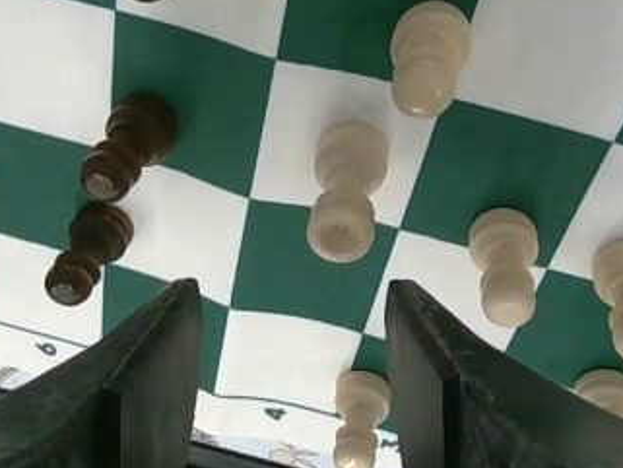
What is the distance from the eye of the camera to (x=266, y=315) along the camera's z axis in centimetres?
20.9

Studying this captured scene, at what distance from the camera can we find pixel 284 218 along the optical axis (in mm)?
188

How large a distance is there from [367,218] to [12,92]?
3.65 inches

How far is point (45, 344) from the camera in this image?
0.234 metres

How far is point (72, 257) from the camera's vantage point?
18.2 cm

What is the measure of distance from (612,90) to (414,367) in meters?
0.076

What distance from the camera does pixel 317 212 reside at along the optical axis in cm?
15.3

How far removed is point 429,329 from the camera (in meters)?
0.116

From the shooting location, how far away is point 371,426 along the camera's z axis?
211mm

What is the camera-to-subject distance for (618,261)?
0.174 metres

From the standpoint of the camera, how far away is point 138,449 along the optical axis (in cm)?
9.9

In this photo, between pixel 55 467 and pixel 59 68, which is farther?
pixel 59 68

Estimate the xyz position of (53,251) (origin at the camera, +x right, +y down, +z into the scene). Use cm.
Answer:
(-7.2, 0.5, 20.9)

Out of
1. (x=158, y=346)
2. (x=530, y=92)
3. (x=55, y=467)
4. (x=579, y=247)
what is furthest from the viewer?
(x=579, y=247)

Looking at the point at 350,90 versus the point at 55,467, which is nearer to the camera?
the point at 55,467

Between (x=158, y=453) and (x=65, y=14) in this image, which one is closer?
(x=158, y=453)

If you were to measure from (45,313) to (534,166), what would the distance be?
0.146 metres

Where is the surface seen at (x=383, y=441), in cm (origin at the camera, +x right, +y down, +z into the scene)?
(2.2, 6.3, 23.5)

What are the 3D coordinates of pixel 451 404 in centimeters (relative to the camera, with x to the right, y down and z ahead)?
(1.7, 2.0, 9.2)

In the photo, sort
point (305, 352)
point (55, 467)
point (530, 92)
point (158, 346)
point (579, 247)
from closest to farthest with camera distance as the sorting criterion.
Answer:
point (55, 467)
point (158, 346)
point (530, 92)
point (579, 247)
point (305, 352)

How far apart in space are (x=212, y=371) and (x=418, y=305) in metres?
0.111

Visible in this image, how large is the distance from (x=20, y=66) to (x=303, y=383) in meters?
0.117

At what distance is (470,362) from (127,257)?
0.127 metres
